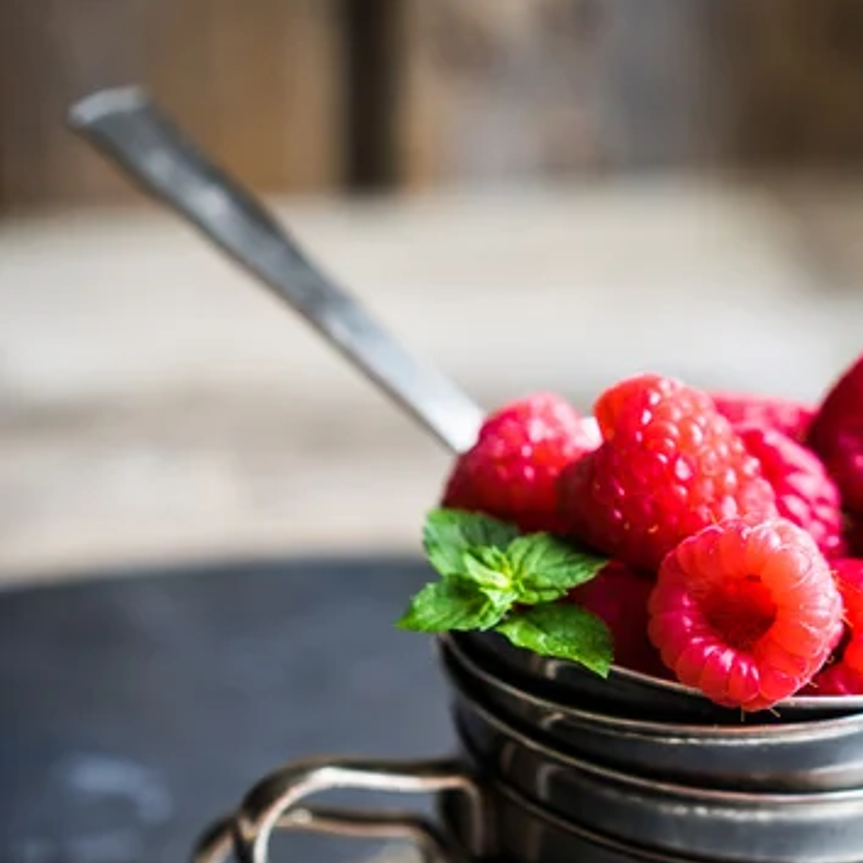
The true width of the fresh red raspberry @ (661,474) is 2.2 centimetres.
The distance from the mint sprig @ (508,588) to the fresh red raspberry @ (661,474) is 2.3 centimetres.
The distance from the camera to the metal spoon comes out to 47.2 centimetres.
